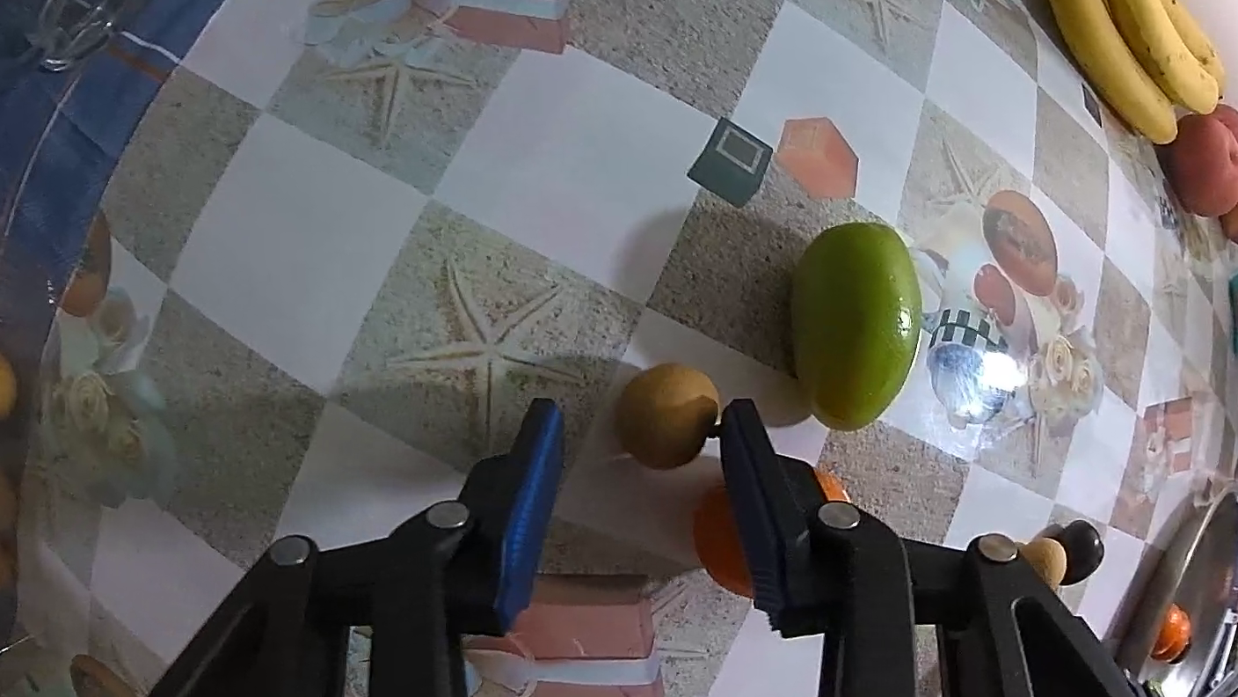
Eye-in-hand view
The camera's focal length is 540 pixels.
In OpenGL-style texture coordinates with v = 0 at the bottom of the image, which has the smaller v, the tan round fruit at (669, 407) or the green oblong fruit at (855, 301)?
the tan round fruit

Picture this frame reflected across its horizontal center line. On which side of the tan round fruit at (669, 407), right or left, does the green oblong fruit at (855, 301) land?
right

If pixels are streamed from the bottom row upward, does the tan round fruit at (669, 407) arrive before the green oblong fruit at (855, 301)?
yes

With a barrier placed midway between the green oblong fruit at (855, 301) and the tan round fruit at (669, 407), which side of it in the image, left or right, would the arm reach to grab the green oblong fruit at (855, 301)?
right

